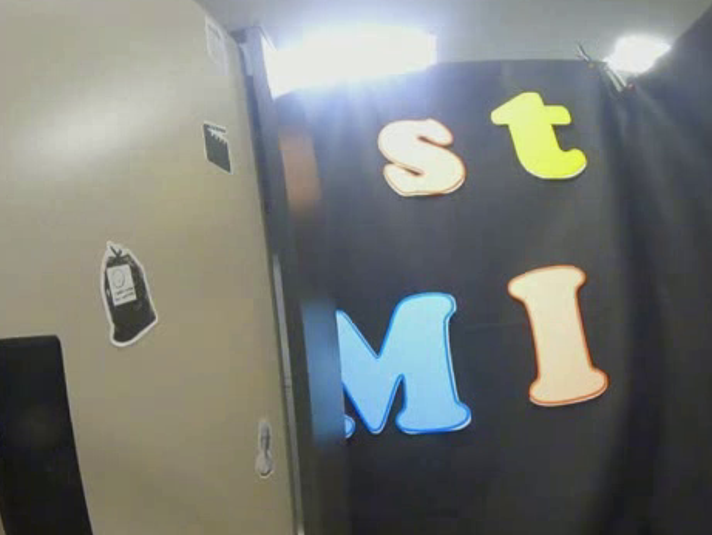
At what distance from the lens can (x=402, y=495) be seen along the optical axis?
0.88 meters

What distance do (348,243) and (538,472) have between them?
68.2cm

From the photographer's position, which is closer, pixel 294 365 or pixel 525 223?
pixel 294 365

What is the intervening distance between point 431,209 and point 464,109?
0.38 m

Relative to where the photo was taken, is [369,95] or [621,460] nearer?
[621,460]

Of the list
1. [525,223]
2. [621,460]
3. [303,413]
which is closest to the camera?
[303,413]

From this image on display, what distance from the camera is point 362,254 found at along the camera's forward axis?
3.609ft

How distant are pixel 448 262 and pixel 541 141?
1.563 feet

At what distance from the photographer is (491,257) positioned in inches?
42.46

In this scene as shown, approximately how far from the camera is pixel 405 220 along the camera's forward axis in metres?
1.13

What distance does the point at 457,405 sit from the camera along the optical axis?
0.95 meters

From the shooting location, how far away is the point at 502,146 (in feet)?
3.94

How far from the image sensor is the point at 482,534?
2.779 feet

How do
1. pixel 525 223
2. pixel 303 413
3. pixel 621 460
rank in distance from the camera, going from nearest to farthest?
pixel 303 413 → pixel 621 460 → pixel 525 223

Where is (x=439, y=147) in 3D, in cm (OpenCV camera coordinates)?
(21.8, -34.3, 121.2)

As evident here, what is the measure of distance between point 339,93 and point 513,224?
1.995 feet

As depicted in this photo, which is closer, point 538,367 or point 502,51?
point 538,367

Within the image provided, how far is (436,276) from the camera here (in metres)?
1.07

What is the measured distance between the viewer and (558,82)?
127.1 cm

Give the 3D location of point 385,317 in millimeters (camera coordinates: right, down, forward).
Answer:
(62, 116, 1034)

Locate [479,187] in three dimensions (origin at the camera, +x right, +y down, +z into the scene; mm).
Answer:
(299, -222, 1156)

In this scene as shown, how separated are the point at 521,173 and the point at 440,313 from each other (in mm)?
457
